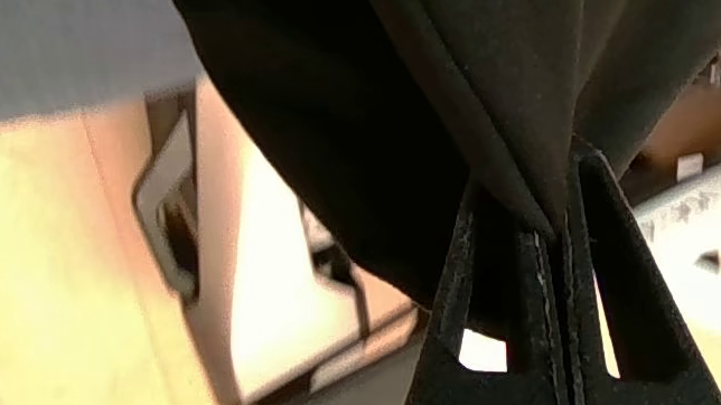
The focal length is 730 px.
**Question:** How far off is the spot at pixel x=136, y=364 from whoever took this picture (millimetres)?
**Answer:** That's 1076 mm.

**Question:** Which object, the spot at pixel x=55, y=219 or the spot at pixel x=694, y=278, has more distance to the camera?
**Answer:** The farther one is the spot at pixel x=55, y=219.

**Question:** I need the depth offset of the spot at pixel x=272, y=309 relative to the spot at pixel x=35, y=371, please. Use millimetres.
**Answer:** About -244 mm.

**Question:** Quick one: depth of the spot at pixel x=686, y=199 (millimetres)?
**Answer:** 433 mm from the camera.

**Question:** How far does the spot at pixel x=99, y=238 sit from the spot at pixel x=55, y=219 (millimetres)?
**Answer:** They're about 56 mm apart.

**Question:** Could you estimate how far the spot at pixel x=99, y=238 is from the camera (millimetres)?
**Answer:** Roughly 970 mm.

